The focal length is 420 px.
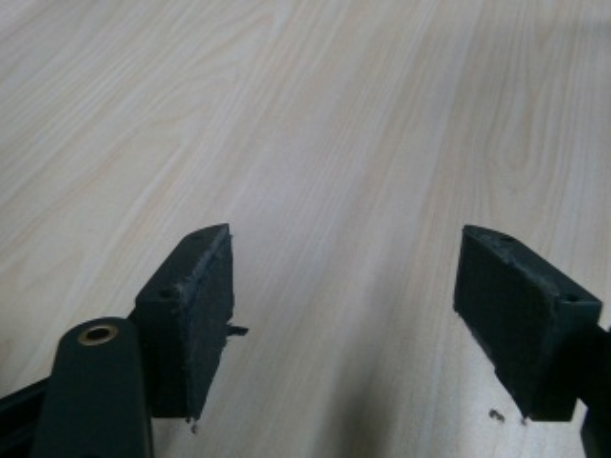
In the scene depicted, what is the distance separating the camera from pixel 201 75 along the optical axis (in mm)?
244

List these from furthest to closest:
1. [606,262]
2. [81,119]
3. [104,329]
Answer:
[81,119] → [606,262] → [104,329]

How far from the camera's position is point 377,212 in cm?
18.1

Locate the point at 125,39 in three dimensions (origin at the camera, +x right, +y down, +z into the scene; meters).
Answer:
(-0.118, -0.125, 0.271)

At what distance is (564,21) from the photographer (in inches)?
9.98

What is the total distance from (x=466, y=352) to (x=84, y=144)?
207mm

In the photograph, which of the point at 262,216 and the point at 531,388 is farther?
the point at 262,216

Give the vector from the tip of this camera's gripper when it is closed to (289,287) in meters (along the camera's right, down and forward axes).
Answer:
(-0.017, 0.015, 0.050)

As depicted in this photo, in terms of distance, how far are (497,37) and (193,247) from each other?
9.53 inches

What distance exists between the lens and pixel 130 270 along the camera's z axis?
0.566 feet

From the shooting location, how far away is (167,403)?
0.07m

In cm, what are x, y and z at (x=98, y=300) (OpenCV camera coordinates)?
(-8.3, 2.9, 16.6)

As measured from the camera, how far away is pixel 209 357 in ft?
0.28

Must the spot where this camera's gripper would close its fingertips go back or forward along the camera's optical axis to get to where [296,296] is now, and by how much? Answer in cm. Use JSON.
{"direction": "forward", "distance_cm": 4.8}

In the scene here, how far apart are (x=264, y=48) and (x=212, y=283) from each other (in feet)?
0.68

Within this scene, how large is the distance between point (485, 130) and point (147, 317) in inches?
7.43

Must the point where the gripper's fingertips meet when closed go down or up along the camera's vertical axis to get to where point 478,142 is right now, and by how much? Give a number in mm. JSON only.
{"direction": "up", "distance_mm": 50}

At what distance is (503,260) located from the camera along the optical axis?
3.31 inches

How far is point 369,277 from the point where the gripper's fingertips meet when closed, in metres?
0.05

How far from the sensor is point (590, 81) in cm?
22.2

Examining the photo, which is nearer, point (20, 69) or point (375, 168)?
point (375, 168)

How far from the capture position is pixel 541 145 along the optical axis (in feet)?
0.65

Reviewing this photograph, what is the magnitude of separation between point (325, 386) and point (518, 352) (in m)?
0.08

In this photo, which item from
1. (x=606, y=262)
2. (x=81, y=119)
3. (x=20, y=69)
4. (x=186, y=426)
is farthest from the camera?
(x=20, y=69)

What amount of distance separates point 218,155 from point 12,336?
0.376 ft

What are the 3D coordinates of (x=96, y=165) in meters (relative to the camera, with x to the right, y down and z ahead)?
(-0.105, -0.032, 0.208)

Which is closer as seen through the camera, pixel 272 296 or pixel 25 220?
pixel 272 296
